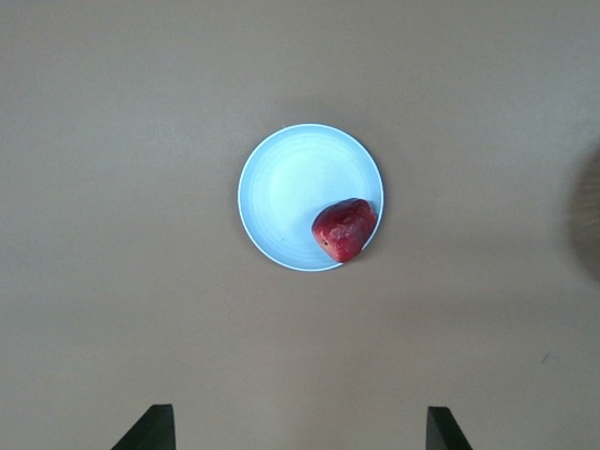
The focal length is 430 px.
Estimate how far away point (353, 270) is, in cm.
62.0
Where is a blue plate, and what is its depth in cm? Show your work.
Position in the image: (292, 187)
Edge pixels: (311, 124), (311, 271)
Size in the image = 271 - 124 = 147 px
Physical size ≈ 19.8 cm
Distance = focal length × physical size / size in the image = 430 × 19.8 / 147 = 57.9 cm
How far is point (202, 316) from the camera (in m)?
0.645
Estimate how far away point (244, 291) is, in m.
0.634
